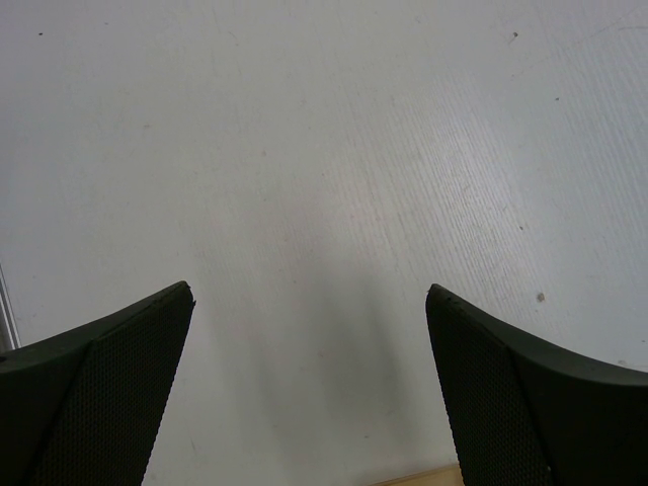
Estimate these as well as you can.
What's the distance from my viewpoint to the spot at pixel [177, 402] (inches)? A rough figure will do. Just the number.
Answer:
14
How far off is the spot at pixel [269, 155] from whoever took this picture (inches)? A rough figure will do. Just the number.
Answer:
14
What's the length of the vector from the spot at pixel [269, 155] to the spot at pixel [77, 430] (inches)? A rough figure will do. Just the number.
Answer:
12
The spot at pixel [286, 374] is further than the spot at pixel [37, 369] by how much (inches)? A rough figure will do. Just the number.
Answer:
11
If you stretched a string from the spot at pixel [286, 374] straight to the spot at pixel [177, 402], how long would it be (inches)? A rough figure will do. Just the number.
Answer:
4
